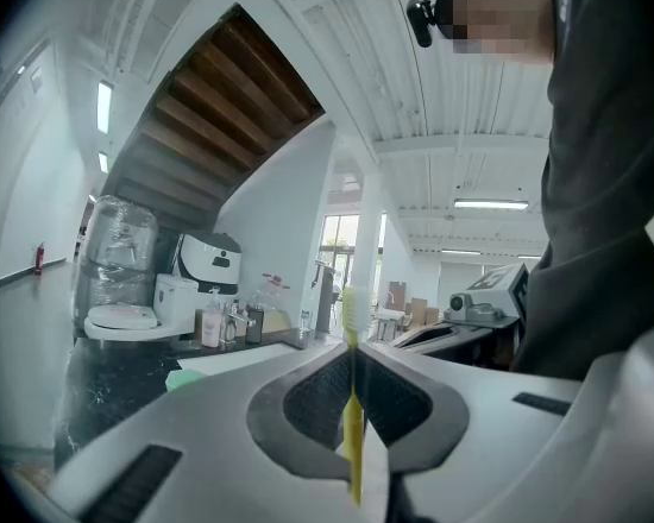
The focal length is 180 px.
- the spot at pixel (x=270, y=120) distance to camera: 1.4 metres
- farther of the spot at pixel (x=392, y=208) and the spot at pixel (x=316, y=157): the spot at pixel (x=392, y=208)
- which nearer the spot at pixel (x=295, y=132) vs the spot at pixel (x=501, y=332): the spot at pixel (x=501, y=332)
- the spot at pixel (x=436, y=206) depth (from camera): 3.0 metres
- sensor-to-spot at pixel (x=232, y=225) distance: 2.0 metres
